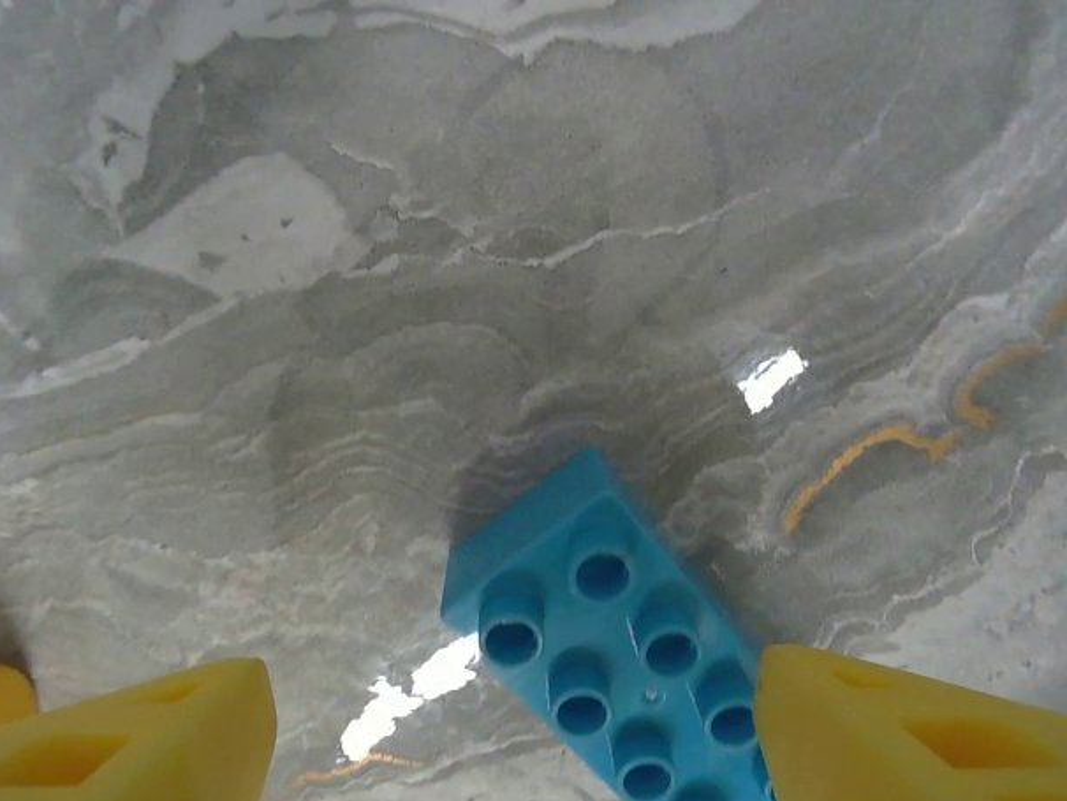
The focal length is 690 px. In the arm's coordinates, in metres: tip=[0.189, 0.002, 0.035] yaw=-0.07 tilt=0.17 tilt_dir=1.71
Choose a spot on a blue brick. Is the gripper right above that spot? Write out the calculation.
Blue brick: at (615, 643)
Spot straight below the gripper: (514, 666)
Error right in the picture ≈ 0.014 m
Error up in the picture ≈ 0.002 m
Picture right, in the arm's axes = (cos(yaw), sin(yaw)) = (cos(-0.07), sin(-0.07)) = (0.998, -0.070)
Picture up, in the arm's axes = (-sin(yaw), cos(yaw)) = (0.070, 0.998)
Move = error right × picture right + error up × picture up = 0.014 × (0.998, -0.070) + 0.002 × (0.070, 0.998) = (0.014, 0.001) m
Goal = tip + move = (0.189, 0.002) + (0.014, 0.001) = (0.203, 0.003) m
Length of the move = √(0.014² + 0.001²) = 0.014 m
Lined up (within 0.02 m)? 0.014 < 0.02, so yes
